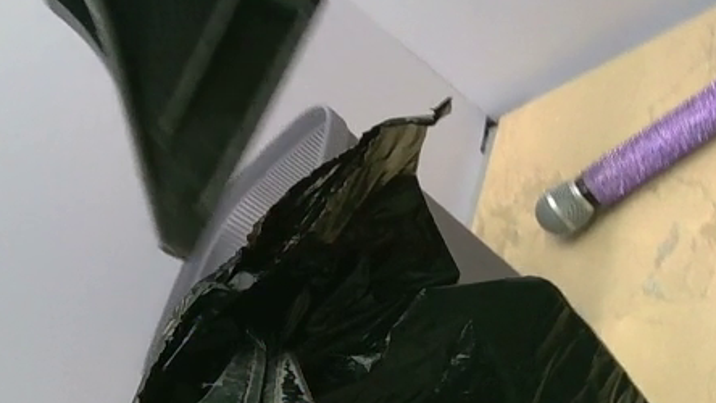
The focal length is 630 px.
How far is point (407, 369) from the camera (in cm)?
14.0
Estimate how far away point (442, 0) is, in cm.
77.9
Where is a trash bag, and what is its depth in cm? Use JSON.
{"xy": [476, 386], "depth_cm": 14.1}
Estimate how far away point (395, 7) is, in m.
0.812
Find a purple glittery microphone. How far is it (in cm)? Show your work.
Pixel: (570, 207)
Opposite edges: (655, 122), (679, 158)
Apparent size = sqrt((679 - 655)^2 + (158 - 122)^2) = 43 px
Physical size: about 3.9 cm
Depth = focal length * physical size / apparent size = 630 * 3.9 / 43 = 57.1 cm
